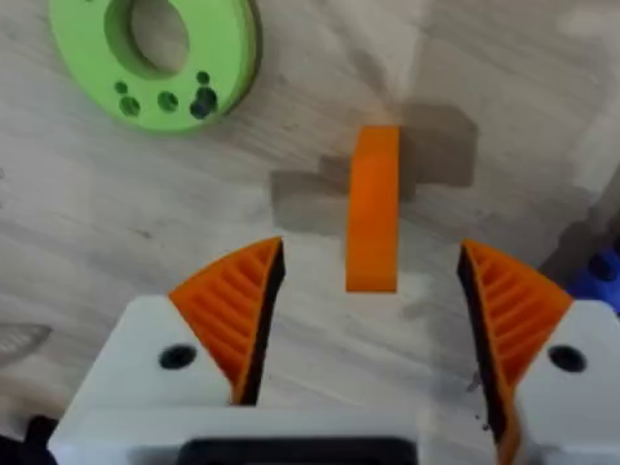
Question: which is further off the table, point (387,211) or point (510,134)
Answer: The one that's higher is point (387,211).

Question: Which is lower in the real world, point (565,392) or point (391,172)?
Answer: Of point (565,392) and point (391,172), point (391,172) is lower.

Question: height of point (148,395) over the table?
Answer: Measured up from the table, point (148,395) is at 18 centimetres.

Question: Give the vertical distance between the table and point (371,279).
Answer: Relative to the table, the height of point (371,279) is 9 centimetres.

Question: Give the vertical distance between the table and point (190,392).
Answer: Measured up from the table, point (190,392) is at 18 centimetres.

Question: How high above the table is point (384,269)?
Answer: Point (384,269) is 9 centimetres above the table.

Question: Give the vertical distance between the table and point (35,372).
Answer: Measured up from the table, point (35,372) is at 0 centimetres.

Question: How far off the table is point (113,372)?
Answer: Measured up from the table, point (113,372) is at 17 centimetres.

